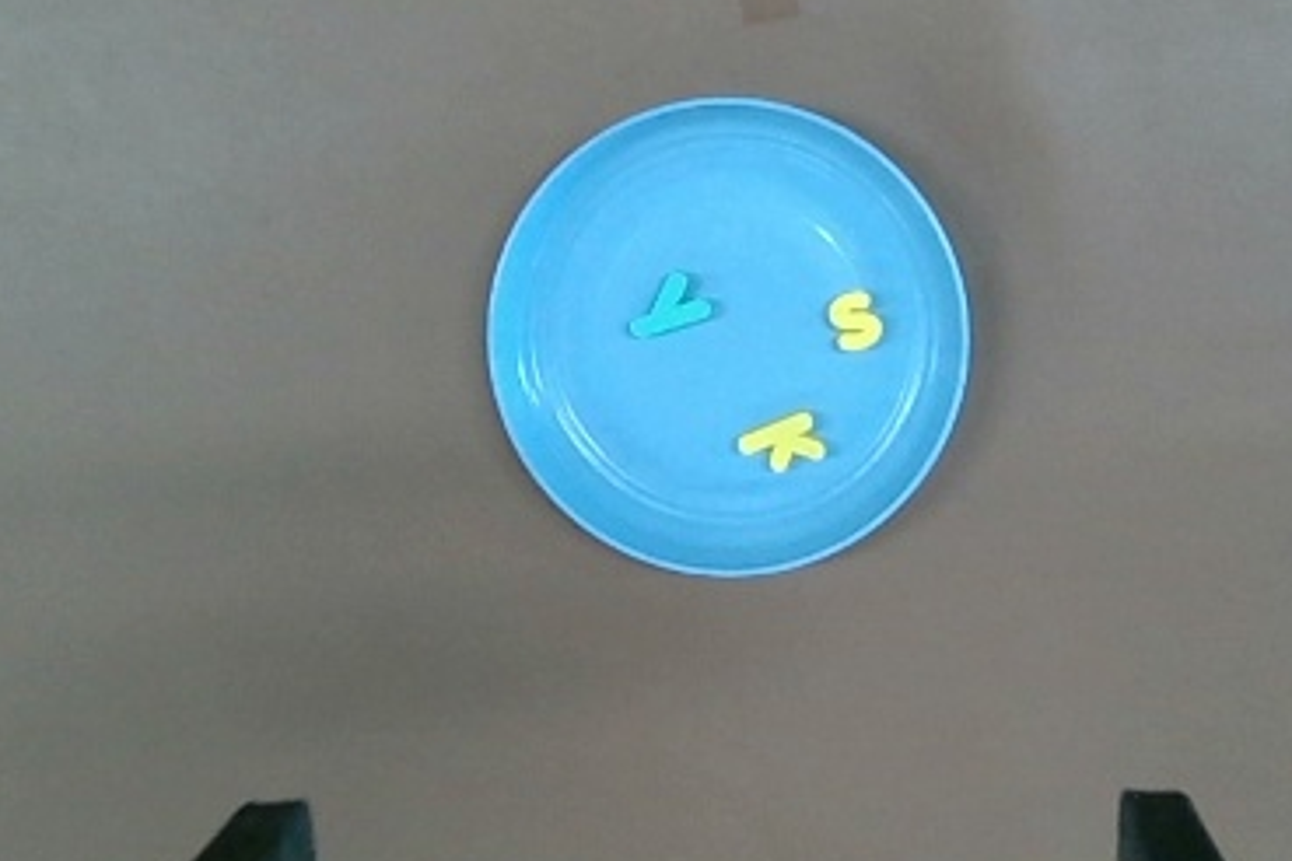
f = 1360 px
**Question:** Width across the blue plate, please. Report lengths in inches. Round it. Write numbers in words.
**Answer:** Eight inches.

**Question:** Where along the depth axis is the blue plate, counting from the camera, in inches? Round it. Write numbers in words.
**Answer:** Twenty-three inches.

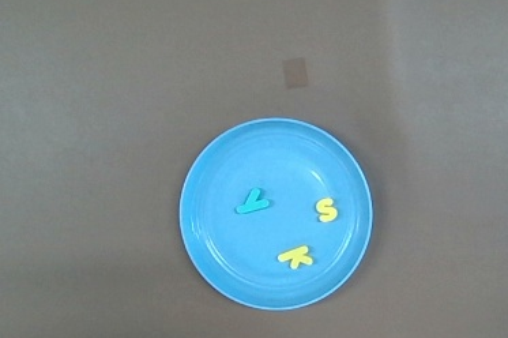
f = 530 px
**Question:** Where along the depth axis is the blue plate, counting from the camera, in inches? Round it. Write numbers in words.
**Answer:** Twenty-two inches.

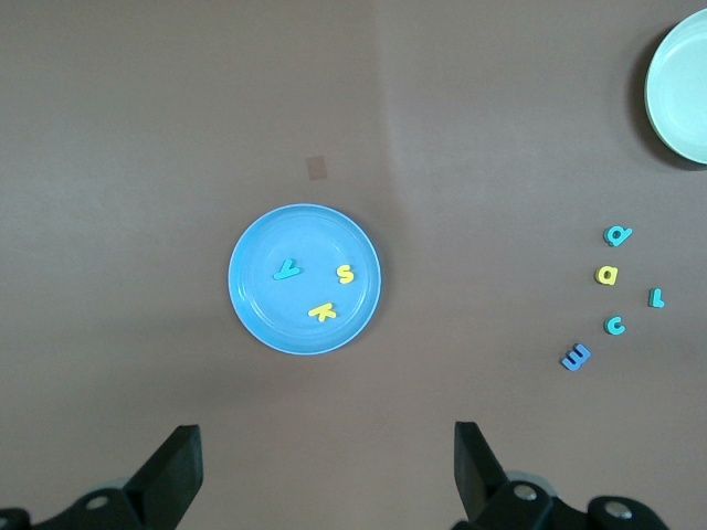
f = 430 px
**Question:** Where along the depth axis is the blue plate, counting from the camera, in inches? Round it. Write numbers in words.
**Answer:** Twenty-three inches.

